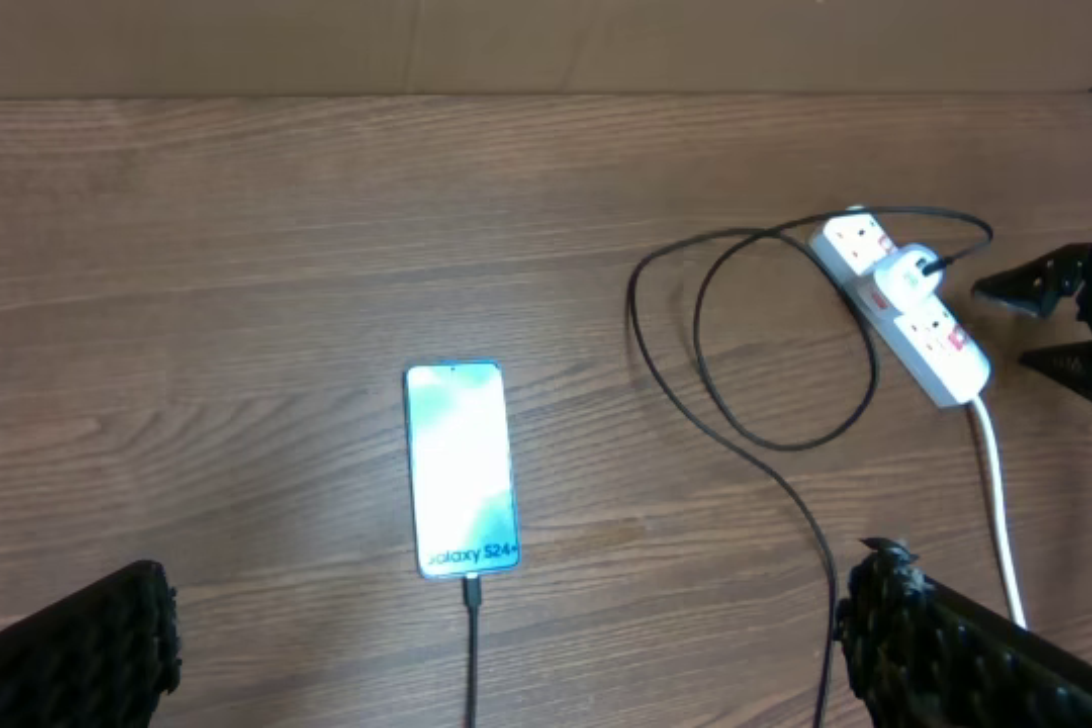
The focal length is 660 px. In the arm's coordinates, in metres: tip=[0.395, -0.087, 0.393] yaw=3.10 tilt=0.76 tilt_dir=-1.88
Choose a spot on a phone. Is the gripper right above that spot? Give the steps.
Phone: pixel (456, 401)
Going straight down, the gripper lands at: (352, 558)
Error right in the picture ≈ 0.071 m
Error up in the picture ≈ 0.116 m
Picture right, in the arm's axes = (cos(yaw), sin(yaw)) = (cos(3.10), sin(3.10)) = (-0.999, 0.042)
Picture up, in the arm's axes = (-sin(yaw), cos(yaw)) = (-0.042, -0.999)
Move = error right · picture right + error up · picture up = 0.071 · (-0.999, 0.042) + 0.116 · (-0.042, -0.999) = (-0.076, -0.113) m
Goal = tip + move = (0.395, -0.087) + (-0.076, -0.113) = (0.319, -0.200) m
Length of the move = √((-0.076)² + (-0.113)²) = 0.136 m
Lined up (within 0.02 m)? 0.136 ≥ 0.02, so no
